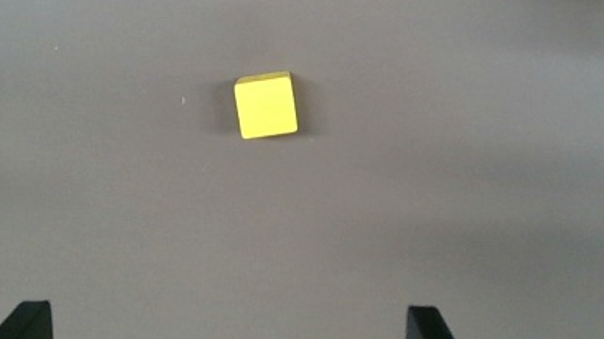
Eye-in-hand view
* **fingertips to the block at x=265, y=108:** 36 centimetres
